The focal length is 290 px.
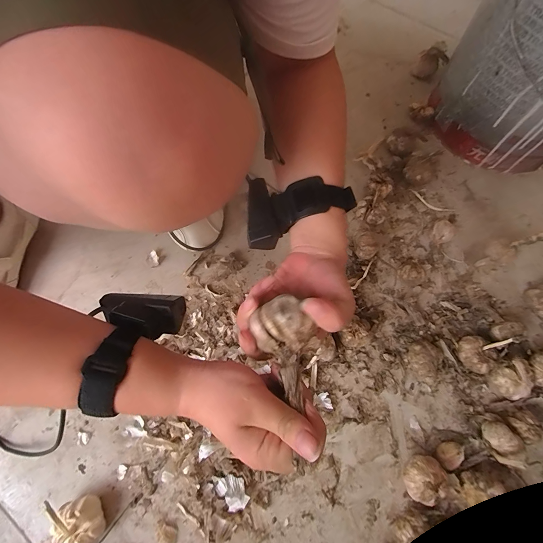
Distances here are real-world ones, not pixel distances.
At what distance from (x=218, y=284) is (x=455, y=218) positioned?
16.81 inches

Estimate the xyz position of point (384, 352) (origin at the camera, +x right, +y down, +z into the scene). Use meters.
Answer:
(0.168, 0.121, 0.436)

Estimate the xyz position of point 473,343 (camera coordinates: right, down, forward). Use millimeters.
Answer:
(286, 102, 413)

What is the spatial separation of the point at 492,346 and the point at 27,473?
659mm

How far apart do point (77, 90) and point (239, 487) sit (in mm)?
436

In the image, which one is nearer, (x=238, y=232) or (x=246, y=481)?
(x=246, y=481)

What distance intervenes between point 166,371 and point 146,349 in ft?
0.087

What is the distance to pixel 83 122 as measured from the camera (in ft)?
0.403

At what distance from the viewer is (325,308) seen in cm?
21.1

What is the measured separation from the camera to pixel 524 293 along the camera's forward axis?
1.495 feet

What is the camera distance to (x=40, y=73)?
11.6 cm

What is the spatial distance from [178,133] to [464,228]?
1.723 feet

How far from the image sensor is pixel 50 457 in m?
0.398

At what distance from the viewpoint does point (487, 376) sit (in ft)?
1.378

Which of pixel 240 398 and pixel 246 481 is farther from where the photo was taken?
pixel 246 481

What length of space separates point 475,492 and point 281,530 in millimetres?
241

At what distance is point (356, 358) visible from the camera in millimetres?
437

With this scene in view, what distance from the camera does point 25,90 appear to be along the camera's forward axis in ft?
0.388

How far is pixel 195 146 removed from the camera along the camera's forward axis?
0.495 ft

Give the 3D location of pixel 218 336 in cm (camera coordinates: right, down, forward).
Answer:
(-8.1, 9.9, 44.5)

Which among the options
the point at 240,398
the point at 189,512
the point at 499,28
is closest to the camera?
the point at 240,398

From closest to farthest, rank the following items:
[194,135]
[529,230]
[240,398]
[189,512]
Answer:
[194,135]
[240,398]
[189,512]
[529,230]

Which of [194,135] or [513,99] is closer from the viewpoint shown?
[194,135]
